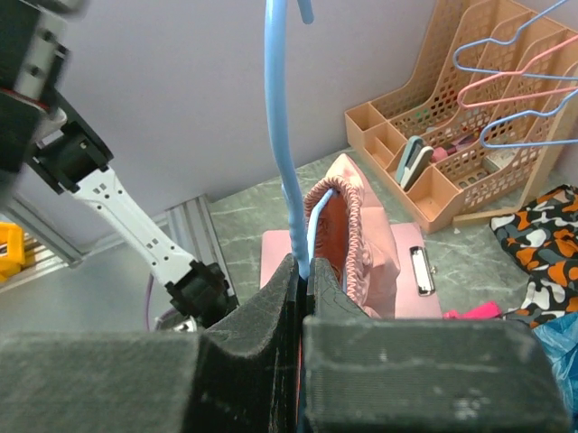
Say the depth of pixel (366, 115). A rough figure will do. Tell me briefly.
89 cm or so.

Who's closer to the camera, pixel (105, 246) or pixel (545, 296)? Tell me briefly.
Pixel (545, 296), by the look of it.

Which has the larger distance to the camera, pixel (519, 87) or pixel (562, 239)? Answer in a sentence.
Pixel (519, 87) is further.

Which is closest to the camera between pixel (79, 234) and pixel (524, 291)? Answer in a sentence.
Pixel (524, 291) is the nearer one.

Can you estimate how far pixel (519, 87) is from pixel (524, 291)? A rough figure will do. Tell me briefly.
Approximately 39 cm.

